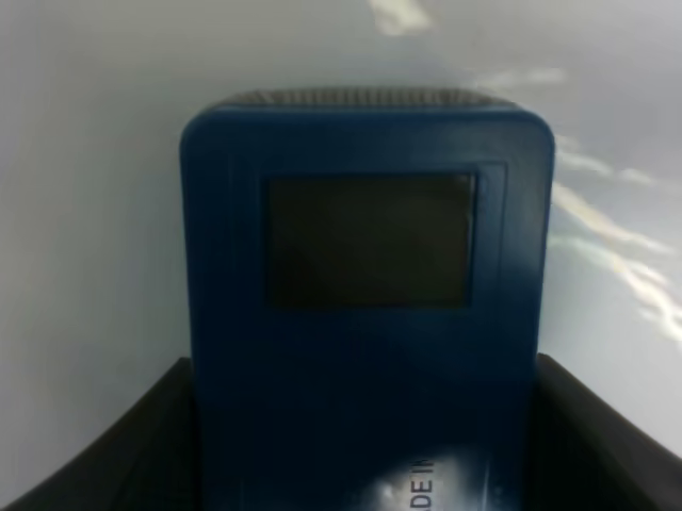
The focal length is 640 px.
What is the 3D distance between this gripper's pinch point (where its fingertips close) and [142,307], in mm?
52

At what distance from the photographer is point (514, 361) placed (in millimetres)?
109

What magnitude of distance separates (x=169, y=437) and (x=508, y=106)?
7.6 centimetres

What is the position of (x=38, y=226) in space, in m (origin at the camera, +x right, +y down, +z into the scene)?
(-0.060, -0.007, 0.130)

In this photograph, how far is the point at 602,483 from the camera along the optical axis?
0.096 m

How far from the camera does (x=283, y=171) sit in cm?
10.0

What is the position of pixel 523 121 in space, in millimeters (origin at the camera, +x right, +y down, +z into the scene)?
(29, -21, 100)

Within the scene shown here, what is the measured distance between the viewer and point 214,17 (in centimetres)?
12.0

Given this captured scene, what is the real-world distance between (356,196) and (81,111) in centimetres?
6.0

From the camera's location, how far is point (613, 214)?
12.9cm

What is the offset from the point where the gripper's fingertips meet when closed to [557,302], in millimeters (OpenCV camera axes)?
(41, -22, 14)

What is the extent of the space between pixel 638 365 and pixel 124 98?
119mm

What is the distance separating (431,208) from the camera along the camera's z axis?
10.2cm

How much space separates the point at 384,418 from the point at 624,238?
0.205ft

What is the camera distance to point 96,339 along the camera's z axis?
13.6cm

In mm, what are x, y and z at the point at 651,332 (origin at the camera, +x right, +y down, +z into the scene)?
(66, 15, 136)

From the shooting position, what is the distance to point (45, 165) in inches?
5.00

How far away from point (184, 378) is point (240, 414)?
0.013 m

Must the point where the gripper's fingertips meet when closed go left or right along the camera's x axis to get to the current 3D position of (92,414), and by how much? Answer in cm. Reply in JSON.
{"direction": "left", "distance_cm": 4.1}

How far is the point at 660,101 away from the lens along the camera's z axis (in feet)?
0.407
